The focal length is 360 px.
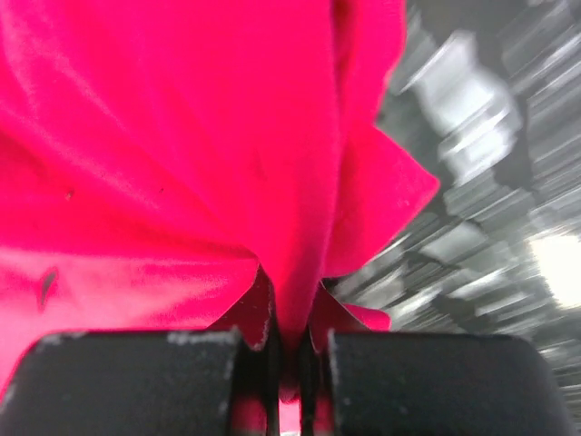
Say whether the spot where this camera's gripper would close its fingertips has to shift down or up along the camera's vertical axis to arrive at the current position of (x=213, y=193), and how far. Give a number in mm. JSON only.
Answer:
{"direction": "up", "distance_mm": 30}

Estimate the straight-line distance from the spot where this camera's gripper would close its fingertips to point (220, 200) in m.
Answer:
0.040

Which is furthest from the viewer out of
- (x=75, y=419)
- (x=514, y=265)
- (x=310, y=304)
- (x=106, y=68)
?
(x=514, y=265)

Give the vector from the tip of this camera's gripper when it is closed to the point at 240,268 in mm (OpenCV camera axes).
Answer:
(-21, 1, 4)

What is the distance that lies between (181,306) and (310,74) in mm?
113

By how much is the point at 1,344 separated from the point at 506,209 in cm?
24.3

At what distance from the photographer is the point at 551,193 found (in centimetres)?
15.5

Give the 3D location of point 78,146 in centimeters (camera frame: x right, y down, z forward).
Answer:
(-7.9, -2.7, 12.9)

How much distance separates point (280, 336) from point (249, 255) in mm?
67

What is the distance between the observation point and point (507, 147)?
0.143m

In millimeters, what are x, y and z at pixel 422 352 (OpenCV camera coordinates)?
(12, 12, 33)

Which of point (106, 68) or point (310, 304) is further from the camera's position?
point (106, 68)

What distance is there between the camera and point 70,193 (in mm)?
139

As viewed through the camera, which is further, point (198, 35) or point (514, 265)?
point (514, 265)

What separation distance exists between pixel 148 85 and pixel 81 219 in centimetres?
6.2

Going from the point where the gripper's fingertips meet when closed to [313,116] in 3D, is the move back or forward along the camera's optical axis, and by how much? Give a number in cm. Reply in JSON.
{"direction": "back", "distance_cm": 2.7}

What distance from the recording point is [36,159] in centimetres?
13.2

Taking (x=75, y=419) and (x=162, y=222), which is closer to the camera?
(x=75, y=419)

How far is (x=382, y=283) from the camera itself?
17.2 cm

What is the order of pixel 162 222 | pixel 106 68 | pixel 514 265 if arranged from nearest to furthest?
pixel 106 68
pixel 162 222
pixel 514 265

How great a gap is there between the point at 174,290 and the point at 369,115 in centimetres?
11.1

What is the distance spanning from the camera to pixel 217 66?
118mm

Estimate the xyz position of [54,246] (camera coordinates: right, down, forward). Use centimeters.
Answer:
(-10.0, 1.0, 14.6)

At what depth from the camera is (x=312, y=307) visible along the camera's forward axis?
0.308 feet

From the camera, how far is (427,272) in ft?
0.560

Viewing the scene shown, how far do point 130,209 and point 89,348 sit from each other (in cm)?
11.8

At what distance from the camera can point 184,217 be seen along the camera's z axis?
5.57 inches
